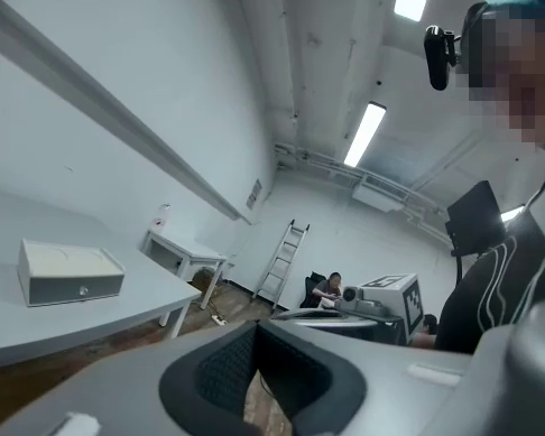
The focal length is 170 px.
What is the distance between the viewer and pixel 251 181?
2.96 metres

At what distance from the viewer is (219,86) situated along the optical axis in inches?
56.82

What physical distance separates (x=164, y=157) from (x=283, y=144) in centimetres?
234.8

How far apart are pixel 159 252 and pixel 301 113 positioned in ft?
9.47

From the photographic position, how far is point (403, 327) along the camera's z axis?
137 millimetres

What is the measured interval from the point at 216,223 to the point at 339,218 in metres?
2.56

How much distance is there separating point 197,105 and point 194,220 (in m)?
1.33

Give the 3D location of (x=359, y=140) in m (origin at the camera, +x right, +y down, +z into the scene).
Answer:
(1.145, -1.043, 2.073)

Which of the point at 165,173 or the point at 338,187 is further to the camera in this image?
the point at 338,187

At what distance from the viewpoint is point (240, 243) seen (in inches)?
139.51

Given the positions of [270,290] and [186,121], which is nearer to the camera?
[186,121]

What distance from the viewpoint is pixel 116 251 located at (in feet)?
1.88

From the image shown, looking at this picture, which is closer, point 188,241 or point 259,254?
point 188,241

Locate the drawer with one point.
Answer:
(76, 289)

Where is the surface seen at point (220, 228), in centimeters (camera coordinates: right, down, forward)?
(-87.7, 15.9, 276.3)

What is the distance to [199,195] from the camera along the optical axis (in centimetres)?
199.8

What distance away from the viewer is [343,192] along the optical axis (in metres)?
3.81

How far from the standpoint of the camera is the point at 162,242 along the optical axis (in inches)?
52.78
